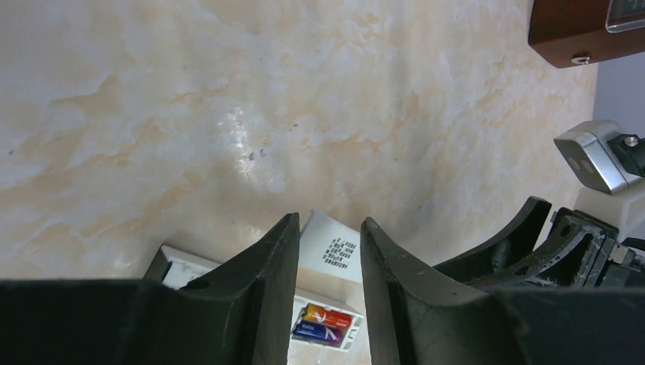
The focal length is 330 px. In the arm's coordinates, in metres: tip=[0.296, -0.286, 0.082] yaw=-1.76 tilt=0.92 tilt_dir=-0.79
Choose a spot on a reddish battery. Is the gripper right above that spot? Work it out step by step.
Reddish battery: at (335, 318)
Going straight down, the gripper lands at: (312, 219)
Offset right in the picture ≈ 0.044 m
Offset up in the picture ≈ -0.085 m
Picture right, in the arm's axes = (cos(yaw), sin(yaw)) = (cos(-1.76), sin(-1.76)) = (-0.188, -0.982)
Picture up, in the arm's axes = (-sin(yaw), cos(yaw)) = (0.982, -0.188)
Move = offset right × picture right + offset up × picture up = 0.044 × (-0.188, -0.982) + (-0.085) × (0.982, -0.188) = (-0.092, -0.027) m
New position = tip + move = (0.296, -0.286) + (-0.092, -0.027) = (0.204, -0.313) m
Distance to move = √((-0.092)² + (-0.027)²) = 0.096 m
Lined up (within 0.02 m)? 0.096 ≥ 0.02, so no
